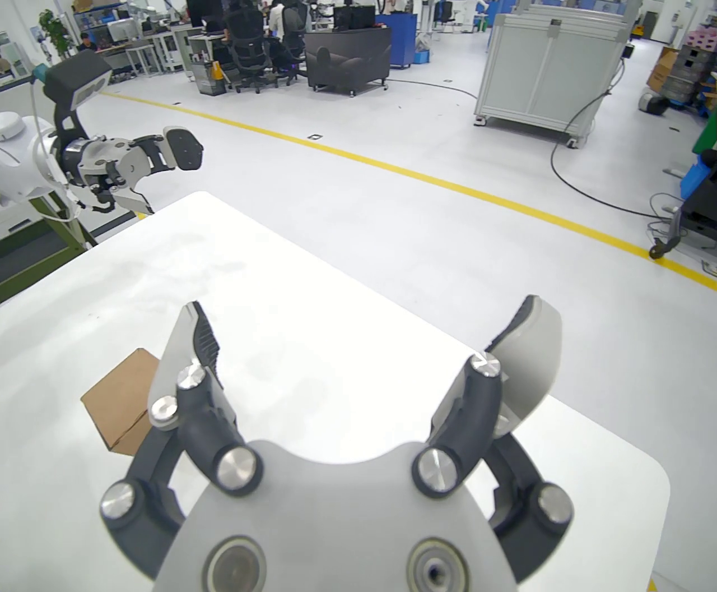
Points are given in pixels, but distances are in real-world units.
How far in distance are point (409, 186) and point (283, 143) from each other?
1.251 metres

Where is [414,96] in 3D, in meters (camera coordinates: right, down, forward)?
(0.836, -2.358, 3.290)

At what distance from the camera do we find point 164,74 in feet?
12.709

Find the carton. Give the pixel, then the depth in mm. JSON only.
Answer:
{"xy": [120, 394], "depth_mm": 276}

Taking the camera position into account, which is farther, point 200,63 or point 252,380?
point 200,63

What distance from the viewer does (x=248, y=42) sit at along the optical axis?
9.726 feet

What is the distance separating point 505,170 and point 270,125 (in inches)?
87.60

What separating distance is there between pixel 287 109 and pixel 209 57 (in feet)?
4.026

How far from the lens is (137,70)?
11.814 ft

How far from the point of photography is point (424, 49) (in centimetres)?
434.7

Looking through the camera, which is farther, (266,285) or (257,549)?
(266,285)

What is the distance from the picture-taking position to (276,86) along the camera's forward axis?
3587 millimetres

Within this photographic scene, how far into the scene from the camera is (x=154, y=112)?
283.1 cm

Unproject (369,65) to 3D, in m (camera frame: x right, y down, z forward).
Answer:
(0.269, -2.762, 3.295)

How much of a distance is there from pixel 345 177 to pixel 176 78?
12.773 feet

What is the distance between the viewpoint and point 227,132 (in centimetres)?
258.5

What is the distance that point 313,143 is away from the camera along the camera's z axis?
2.334 metres

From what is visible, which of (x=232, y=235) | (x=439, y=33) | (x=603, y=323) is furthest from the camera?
(x=439, y=33)
